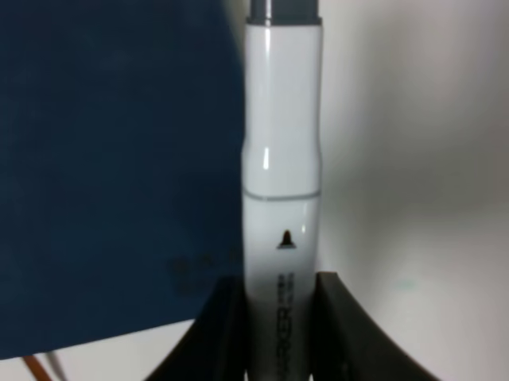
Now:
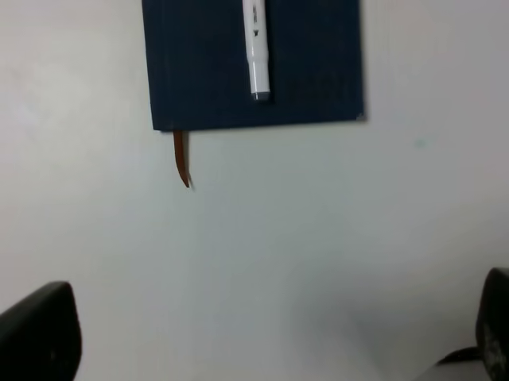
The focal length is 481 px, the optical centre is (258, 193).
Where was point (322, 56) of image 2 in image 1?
[213, 219]
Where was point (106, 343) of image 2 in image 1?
out of view
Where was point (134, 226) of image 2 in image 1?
out of view
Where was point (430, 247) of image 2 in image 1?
out of view
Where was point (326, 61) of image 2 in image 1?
[222, 225]
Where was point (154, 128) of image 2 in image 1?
out of view
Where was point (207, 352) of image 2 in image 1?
out of view
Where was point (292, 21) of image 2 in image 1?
[143, 174]
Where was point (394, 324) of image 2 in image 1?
out of view
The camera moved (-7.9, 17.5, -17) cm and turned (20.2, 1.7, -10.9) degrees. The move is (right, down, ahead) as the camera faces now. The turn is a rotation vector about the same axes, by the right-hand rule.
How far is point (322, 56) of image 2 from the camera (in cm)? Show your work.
Match in image 1: (213, 219)
Lens distortion: small
With the camera's turn undone = (213, 219) rotated by (-20.2, -1.7, 10.9) degrees = (172, 388)
Parallax in y = 388 - 56 = 332 px
Pixels from centre = 388 - 193 = 195 px
Depth = (focal length * move down - pixels from centre * move ahead) / parallax = (481 * 17.5 - 195 * (-17)) / 332 = (8417.5 - (-3315)) / 332 = 11732.5 / 332 = 35.3 cm
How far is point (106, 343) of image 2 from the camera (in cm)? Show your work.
Match in image 1: out of view, so can't triangulate
Depth by eye ~ 37.6 cm
